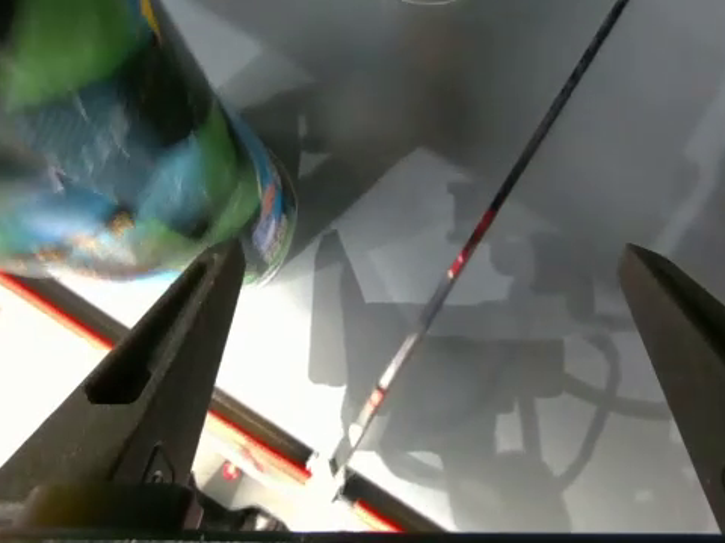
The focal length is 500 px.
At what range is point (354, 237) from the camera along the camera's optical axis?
20.2cm

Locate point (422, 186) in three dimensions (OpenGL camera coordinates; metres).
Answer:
(0.025, 0.036, -0.205)

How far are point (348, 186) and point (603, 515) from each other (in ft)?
0.533

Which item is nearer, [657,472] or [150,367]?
[150,367]

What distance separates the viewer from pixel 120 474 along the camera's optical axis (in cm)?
6.6

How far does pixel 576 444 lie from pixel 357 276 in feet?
0.352

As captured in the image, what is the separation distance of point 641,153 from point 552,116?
42mm

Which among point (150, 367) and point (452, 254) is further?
point (452, 254)

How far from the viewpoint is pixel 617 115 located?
20.9 centimetres

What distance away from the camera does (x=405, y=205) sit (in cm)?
20.4

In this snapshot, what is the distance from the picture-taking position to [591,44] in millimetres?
215

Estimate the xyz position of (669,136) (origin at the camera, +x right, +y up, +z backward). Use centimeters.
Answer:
(13.6, 6.0, -20.7)

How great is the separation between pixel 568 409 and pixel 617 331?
38mm

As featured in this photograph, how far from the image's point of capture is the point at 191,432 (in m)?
0.092

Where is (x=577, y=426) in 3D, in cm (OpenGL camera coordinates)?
(8.4, -6.0, -18.5)

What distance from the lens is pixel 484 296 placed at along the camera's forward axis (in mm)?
196

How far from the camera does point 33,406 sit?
0.661 ft

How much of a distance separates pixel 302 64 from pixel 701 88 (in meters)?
0.179

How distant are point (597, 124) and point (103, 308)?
0.220m

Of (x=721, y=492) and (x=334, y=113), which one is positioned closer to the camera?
(x=721, y=492)

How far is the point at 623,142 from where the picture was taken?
0.207m
